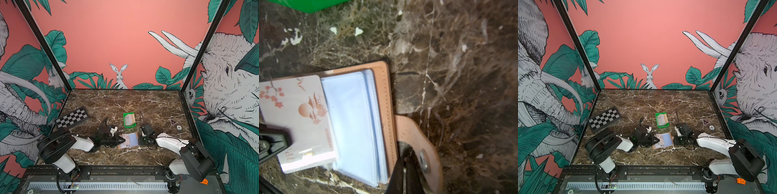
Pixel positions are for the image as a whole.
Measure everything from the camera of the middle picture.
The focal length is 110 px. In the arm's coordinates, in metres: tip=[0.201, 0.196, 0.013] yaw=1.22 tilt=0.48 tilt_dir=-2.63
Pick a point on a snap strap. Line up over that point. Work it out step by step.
Snap strap: at (418, 142)
Going straight down, the gripper lands at: (404, 160)
Offset right in the image ≈ 0.013 m
Offset up in the image ≈ 0.021 m
Image right, in the arm's axes = (cos(yaw), sin(yaw)) = (cos(1.22), sin(1.22)) = (0.344, 0.939)
Image up, in the arm's axes = (-sin(yaw), cos(yaw)) = (-0.939, 0.344)
Move = offset right × image right + offset up × image up = 0.013 × (0.344, 0.939) + 0.021 × (-0.939, 0.344) = (-0.015, 0.019) m
New position = tip + move = (0.201, 0.196) + (-0.015, 0.019) = (0.186, 0.215) m
Length of the move = √((-0.015)² + 0.019²) = 0.024 m
Lined up before the move (within 0.02 m)? 0.024 ≥ 0.02, so no
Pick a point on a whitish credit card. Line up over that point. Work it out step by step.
Whitish credit card: at (296, 117)
Going straight down, the gripper lands at: (404, 160)
Offset right in the image ≈ -0.099 m
Offset up in the image ≈ 0.034 m
Image right, in the arm's axes = (cos(yaw), sin(yaw)) = (cos(1.22), sin(1.22)) = (0.344, 0.939)
Image up, in the arm's axes = (-sin(yaw), cos(yaw)) = (-0.939, 0.344)
Move = offset right × image right + offset up × image up = -0.099 × (0.344, 0.939) + 0.034 × (-0.939, 0.344) = (-0.066, -0.081) m
New position = tip + move = (0.201, 0.196) + (-0.066, -0.081) = (0.135, 0.115) m
Length of the move = √((-0.066)² + (-0.081)²) = 0.104 m
Lined up before the move (within 0.02 m)? 0.104 ≥ 0.02, so no
